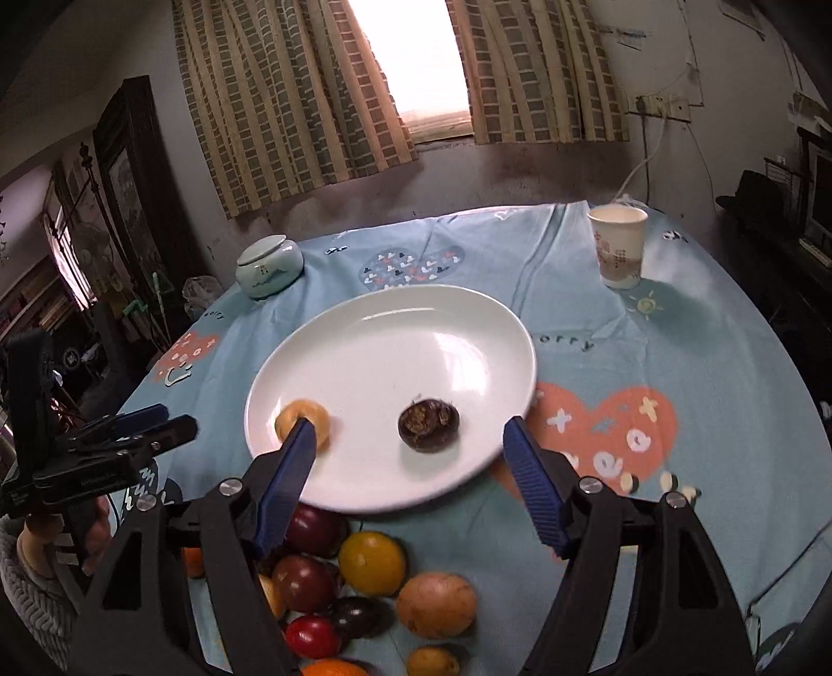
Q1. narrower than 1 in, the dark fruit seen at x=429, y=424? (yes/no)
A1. no

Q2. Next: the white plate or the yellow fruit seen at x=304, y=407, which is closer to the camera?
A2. the yellow fruit

